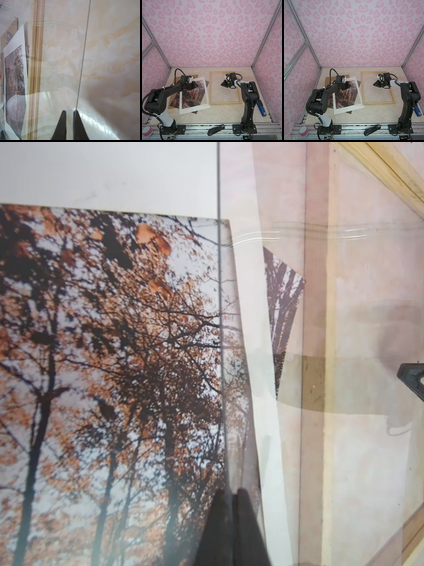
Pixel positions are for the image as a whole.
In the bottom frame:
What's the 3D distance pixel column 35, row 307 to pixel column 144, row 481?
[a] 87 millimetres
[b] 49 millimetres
[a]
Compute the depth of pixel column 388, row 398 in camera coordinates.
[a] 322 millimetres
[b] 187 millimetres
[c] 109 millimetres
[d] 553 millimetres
[a]
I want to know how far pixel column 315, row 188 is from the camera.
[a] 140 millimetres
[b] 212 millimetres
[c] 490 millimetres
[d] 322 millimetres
[b]
